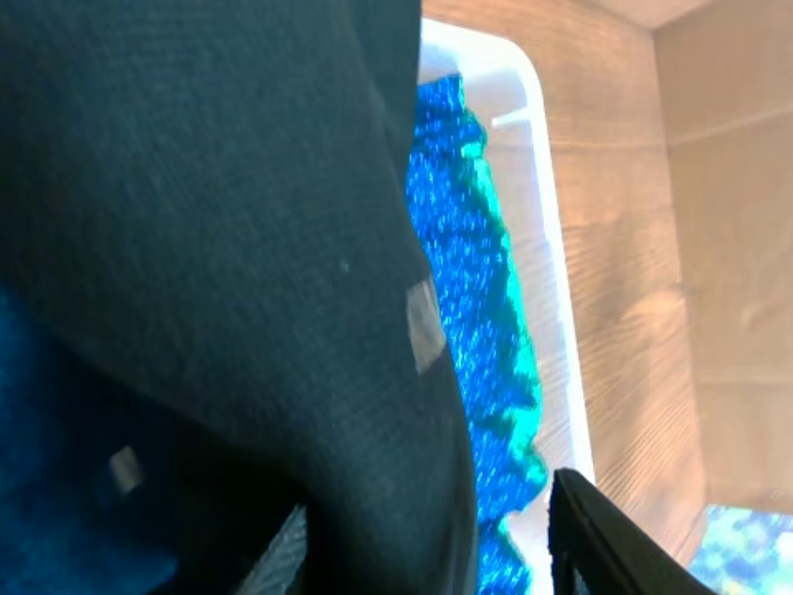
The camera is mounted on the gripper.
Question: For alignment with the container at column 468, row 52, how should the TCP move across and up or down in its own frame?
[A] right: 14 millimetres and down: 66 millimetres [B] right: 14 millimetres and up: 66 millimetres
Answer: B

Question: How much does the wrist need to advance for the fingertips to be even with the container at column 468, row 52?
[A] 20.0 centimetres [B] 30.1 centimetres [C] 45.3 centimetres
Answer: A

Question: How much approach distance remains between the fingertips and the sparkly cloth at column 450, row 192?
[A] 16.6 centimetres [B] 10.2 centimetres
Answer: A

